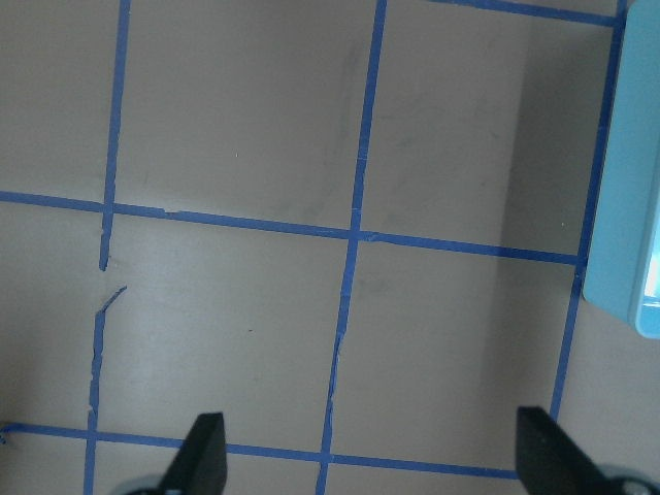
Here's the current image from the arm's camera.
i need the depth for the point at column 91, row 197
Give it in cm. roughly 47 centimetres
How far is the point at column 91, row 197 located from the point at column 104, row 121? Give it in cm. roughly 8 centimetres
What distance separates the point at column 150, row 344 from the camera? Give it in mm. roughly 494 millimetres
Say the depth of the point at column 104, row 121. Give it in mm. roughly 467 millimetres
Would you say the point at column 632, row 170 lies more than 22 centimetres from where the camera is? yes
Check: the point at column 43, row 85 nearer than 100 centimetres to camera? yes
